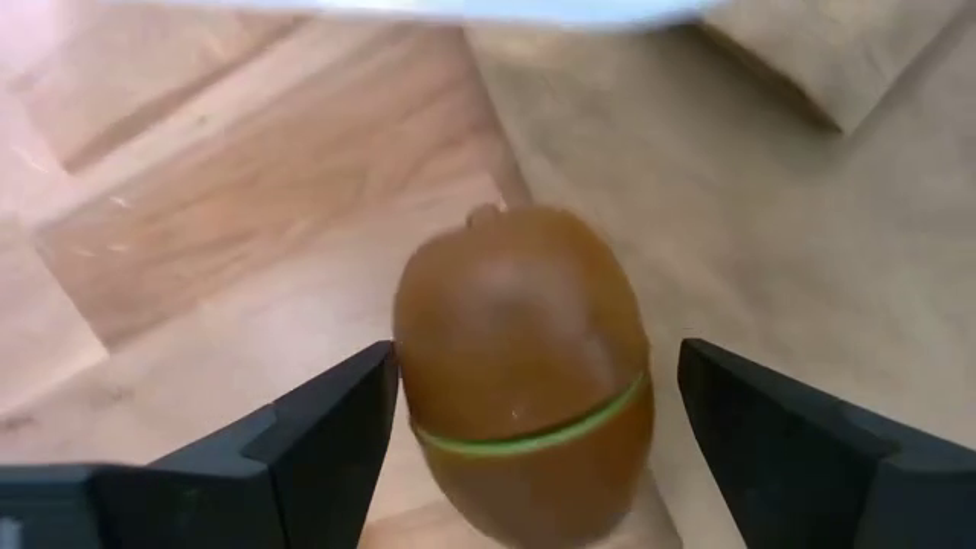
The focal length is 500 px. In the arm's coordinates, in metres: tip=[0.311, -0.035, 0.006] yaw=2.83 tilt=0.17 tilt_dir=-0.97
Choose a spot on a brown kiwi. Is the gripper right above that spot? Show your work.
Brown kiwi: at (523, 374)
Spot straight below the gripper: (544, 360)
Offset right in the picture ≈ -0.004 m
Offset up in the picture ≈ 0.005 m (measured in the arm's xy plane; from this camera angle, the point appears below the landing spot)
Picture right, in the arm's axes = (cos(yaw), sin(yaw)) = (cos(2.83), sin(2.83)) = (-0.952, 0.307)
Picture up, in the arm's axes = (-sin(yaw), cos(yaw)) = (-0.307, -0.952)
Move = offset right × picture right + offset up × picture up = -0.004 × (-0.952, 0.307) + 0.005 × (-0.307, -0.952) = (0.002, -0.006) m
Goal = tip + move = (0.311, -0.035) + (0.002, -0.006) = (0.313, -0.041) m
Distance to move = √(0.002² + (-0.006)²) = 0.006 m
Lined up (within 0.02 m)? 0.006 < 0.02, so yes
